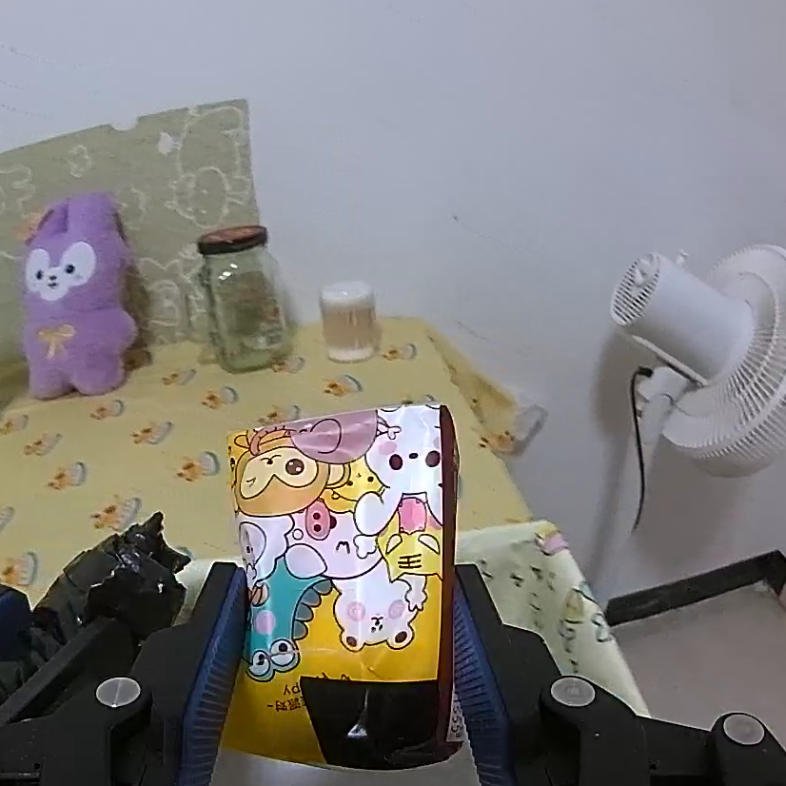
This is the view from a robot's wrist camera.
Question: If a sensor reports each object's distance from the lens in meters, which reading would be higher, the white floor fan or the glossy cartoon-print pouch?
A: the glossy cartoon-print pouch B: the white floor fan
Answer: B

Question: If this photo were cropped to just its left half, would most of the black bag at x=116, y=590 survive the crop?
A: no B: yes
Answer: B

Question: In a Ken Burns effect going from the white floor fan to the glossy cartoon-print pouch, does the view drift right or left?
A: left B: right
Answer: A

Question: If you stood opposite the camera facing the lens, which side is the black bag at x=116, y=590 on, right or left?
A: left B: right
Answer: B

Question: Suppose a toss meant for the white floor fan hit the glossy cartoon-print pouch instead. Did it go wide to the right or left of the target, as seen by the camera?
A: right B: left
Answer: B

Question: With fake shallow focus locked on the nearest part of the scene, which of the glossy cartoon-print pouch or the white floor fan would look softer?
A: the white floor fan B: the glossy cartoon-print pouch
Answer: A

